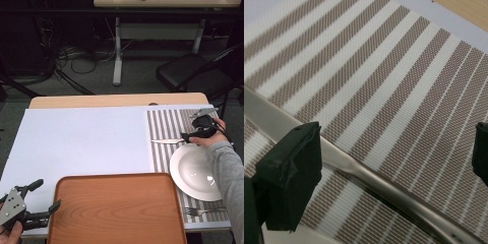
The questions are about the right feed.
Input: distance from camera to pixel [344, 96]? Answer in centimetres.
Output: Estimated at 16.5 cm.
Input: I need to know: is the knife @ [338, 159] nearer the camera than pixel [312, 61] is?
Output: yes
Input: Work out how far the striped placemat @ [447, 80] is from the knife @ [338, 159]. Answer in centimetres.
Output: ~11.2 cm
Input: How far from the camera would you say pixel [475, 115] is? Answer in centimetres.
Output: Maybe 17.3 cm.
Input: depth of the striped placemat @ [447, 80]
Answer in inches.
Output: Depth: 7.2 in.
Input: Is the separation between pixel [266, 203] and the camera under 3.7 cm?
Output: no
